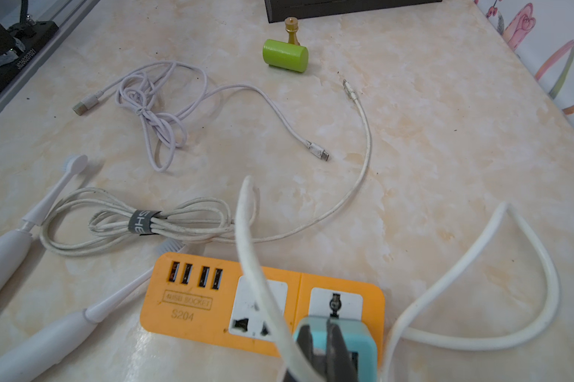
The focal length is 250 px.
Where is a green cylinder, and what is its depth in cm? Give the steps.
Pixel: (287, 56)
Edge pixels: (262, 49), (308, 61)
Size in the image = sqrt((308 - 262)^2 + (61 - 49)^2) = 48 px
Physical size: about 6.3 cm
Distance from the camera = focal length * physical size / size in the image = 250 * 6.3 / 48 = 32.8 cm
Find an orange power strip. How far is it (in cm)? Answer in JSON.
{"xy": [200, 306], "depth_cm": 16.1}
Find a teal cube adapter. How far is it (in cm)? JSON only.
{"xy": [360, 342], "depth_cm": 11.3}
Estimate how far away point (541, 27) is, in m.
0.357
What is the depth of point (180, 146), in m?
0.278
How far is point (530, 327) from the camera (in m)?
0.185
